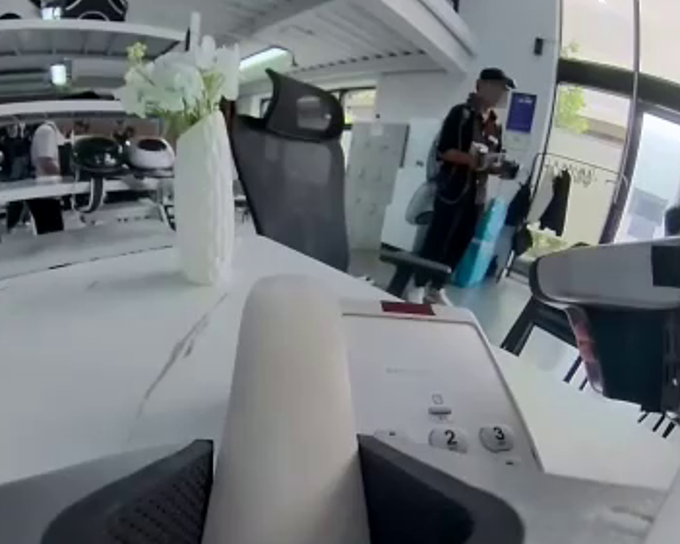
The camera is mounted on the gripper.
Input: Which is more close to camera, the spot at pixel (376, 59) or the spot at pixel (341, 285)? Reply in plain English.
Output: Between the spot at pixel (341, 285) and the spot at pixel (376, 59), the nearer to the camera turns out to be the spot at pixel (341, 285).
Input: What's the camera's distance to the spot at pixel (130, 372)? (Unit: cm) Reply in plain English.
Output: The distance between the lens and the spot at pixel (130, 372) is 18 centimetres.
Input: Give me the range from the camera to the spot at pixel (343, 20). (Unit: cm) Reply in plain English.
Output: The distance from the camera to the spot at pixel (343, 20) is 268 centimetres.
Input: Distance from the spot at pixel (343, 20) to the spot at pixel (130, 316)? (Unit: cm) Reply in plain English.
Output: Taking depth into account, the spot at pixel (130, 316) and the spot at pixel (343, 20) are 370 centimetres apart.
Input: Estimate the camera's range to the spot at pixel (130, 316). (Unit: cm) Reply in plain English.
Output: In camera coordinates, the spot at pixel (130, 316) has a depth of 24 centimetres.
